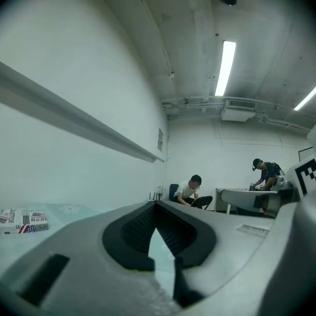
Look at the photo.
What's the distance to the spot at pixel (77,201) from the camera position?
24.9 inches.
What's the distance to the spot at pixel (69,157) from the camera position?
23.1 inches.
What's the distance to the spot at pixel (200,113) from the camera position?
111.0 inches.
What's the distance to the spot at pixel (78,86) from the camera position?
18.0 inches.
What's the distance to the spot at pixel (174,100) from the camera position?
90.2 inches.
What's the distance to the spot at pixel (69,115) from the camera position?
21.7 inches.
